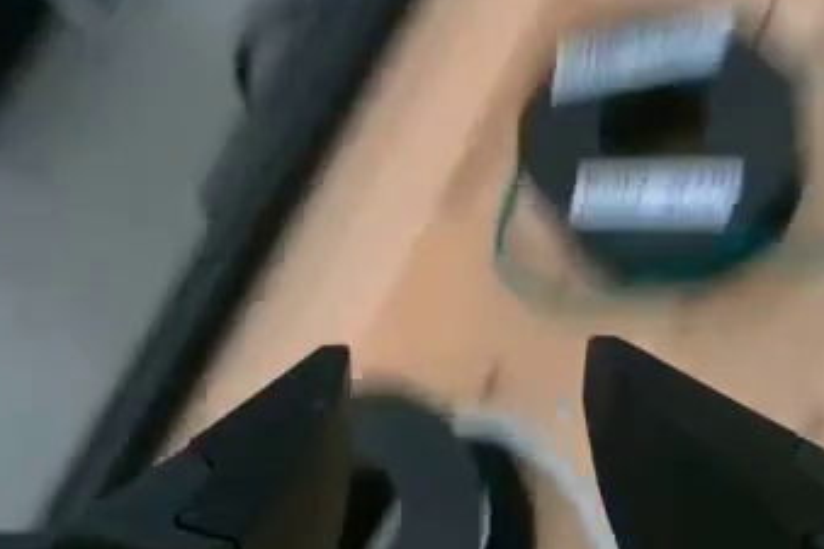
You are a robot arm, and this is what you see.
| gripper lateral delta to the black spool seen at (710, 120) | 0.059 metres right |
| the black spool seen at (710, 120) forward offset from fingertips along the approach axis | 0.082 metres |
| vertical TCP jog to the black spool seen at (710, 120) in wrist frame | 0.020 metres up |
